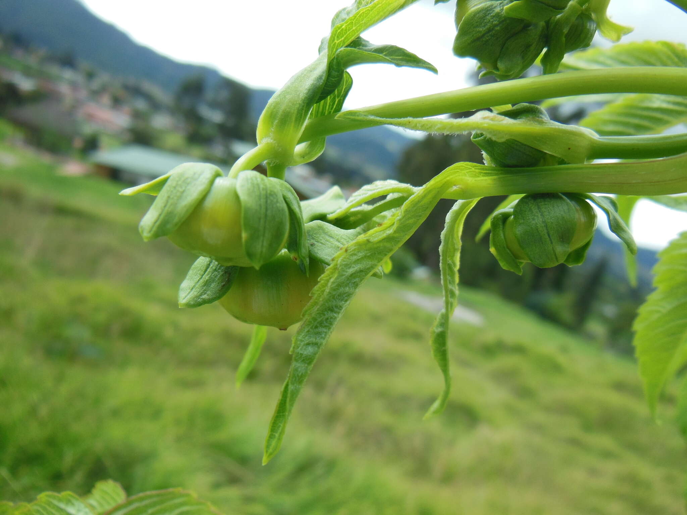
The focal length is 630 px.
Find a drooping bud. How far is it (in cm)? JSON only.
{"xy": [225, 215], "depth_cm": 13.2}
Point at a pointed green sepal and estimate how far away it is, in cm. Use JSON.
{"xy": [262, 217], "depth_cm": 13.2}
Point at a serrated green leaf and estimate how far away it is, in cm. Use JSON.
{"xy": [348, 286], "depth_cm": 13.3}
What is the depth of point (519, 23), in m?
0.135
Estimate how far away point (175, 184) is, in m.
0.132
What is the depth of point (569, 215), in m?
0.134
